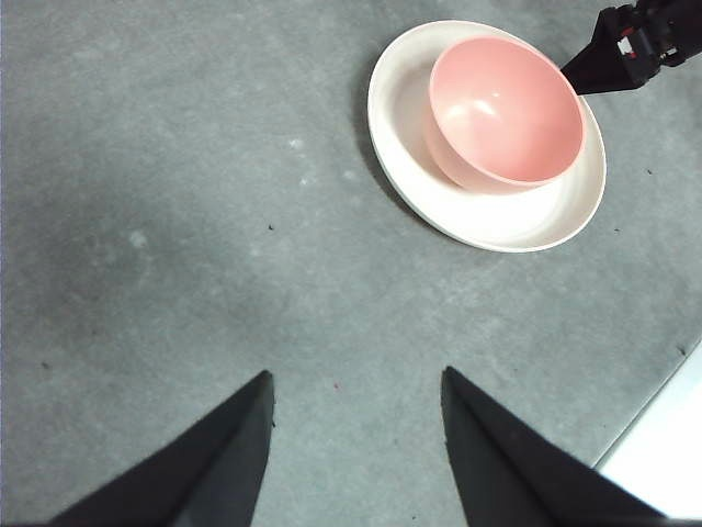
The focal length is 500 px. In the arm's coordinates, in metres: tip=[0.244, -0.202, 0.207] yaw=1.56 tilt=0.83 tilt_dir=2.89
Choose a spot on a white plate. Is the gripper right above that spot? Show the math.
White plate: at (532, 220)
Where the gripper would land: (283, 449)
Offset right in the picture ≈ 0.186 m
Offset up in the picture ≈ 0.173 m
Picture right, in the arm's axes = (cos(yaw), sin(yaw)) = (cos(1.56), sin(1.56)) = (0.011, 1.000)
Picture up, in the arm's axes = (-sin(yaw), cos(yaw)) = (-1.000, 0.011)
Move = offset right × picture right + offset up × picture up = 0.186 × (0.011, 1.000) + 0.173 × (-1.000, 0.011) = (-0.171, 0.188) m
Target = tip + move = (0.244, -0.202) + (-0.171, 0.188) = (0.073, -0.014) m
Length of the move = √((-0.171)² + 0.188²) = 0.254 m
Lined up (within 0.02 m)? 0.254 ≥ 0.02, so no
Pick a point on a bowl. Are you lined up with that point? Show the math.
Bowl: at (506, 118)
Where the gripper would land: (283, 449)
Offset right in the picture ≈ 0.163 m
Offset up in the picture ≈ 0.254 m
Picture right, in the arm's axes = (cos(yaw), sin(yaw)) = (cos(1.56), sin(1.56)) = (0.011, 1.000)
Picture up, in the arm's axes = (-sin(yaw), cos(yaw)) = (-1.000, 0.011)
Move = offset right × picture right + offset up × picture up = 0.163 × (0.011, 1.000) + 0.254 × (-1.000, 0.011) = (-0.252, 0.166) m
Target = tip + move = (0.244, -0.202) + (-0.252, 0.166) = (-0.008, -0.036) m
Length of the move = √((-0.252)² + 0.166²) = 0.302 m
Lined up (within 0.02 m)? 0.302 ≥ 0.02, so no
